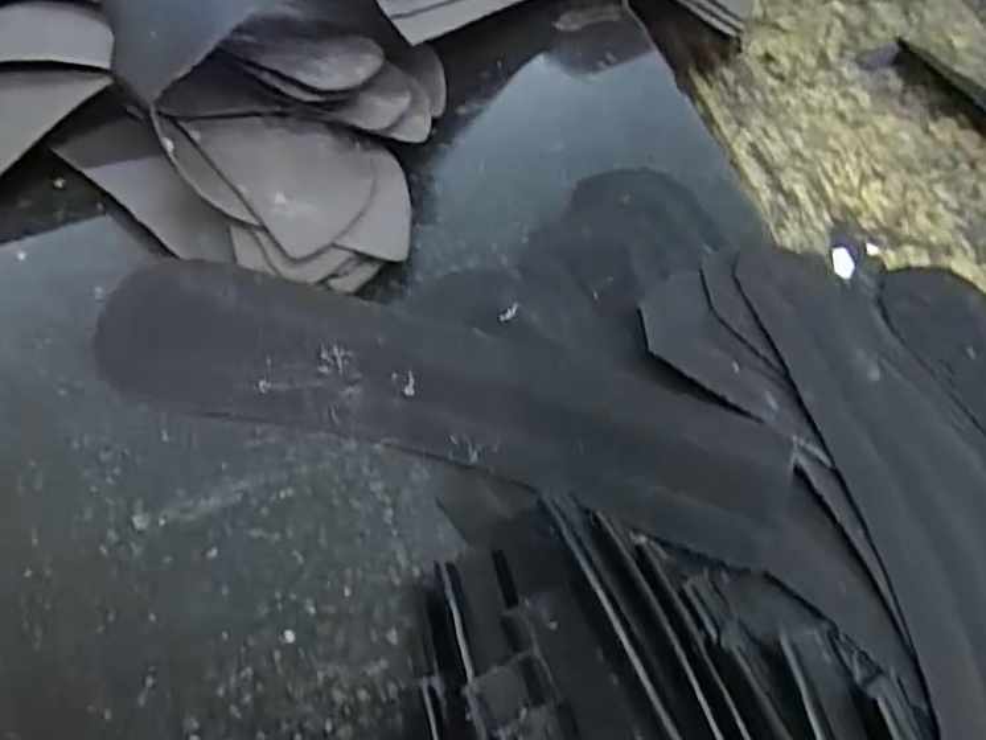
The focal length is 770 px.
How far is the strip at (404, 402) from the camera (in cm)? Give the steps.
Endpoints: (105, 305), (786, 494)
True size ≈ 17.4 cm
Size in pixels = √((786 - 105)² + (494 - 305)²) = 707 px
Distance from the camera = focal length × true size / size in pixels = 770 × 17.4 / 707 = 19.0 cm
